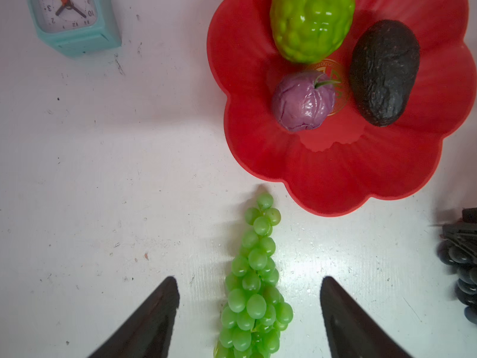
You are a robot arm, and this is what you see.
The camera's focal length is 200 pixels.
Relative to the red flower-shaped fruit bowl @ (341, 163), is the wrinkled purple round fruit @ (305, 95) up or down in the image?
=> Up.
To land on the black avocado, should the red flower-shaped fruit bowl @ (341, 163) move up or down on screen?
=> Up.
Hey, can you tell me if the wrinkled purple round fruit @ (305, 95) is narrower than 1 inch? Write 1 for yes and 0 for no.
=> 0
The wrinkled purple round fruit @ (305, 95) stays put; if you carried the black avocado there, would you move it right or left across the image?
=> Left.
